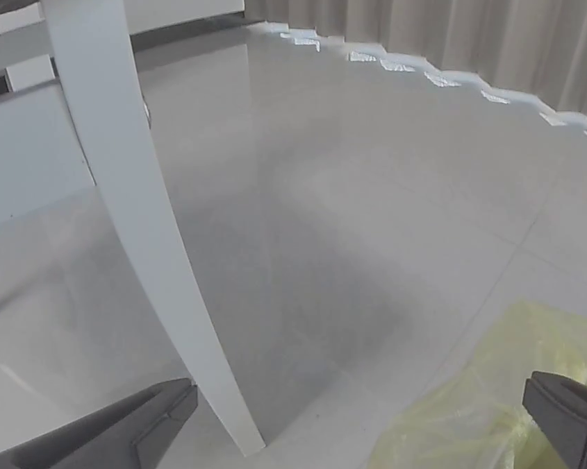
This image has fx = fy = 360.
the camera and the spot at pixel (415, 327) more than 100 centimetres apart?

No

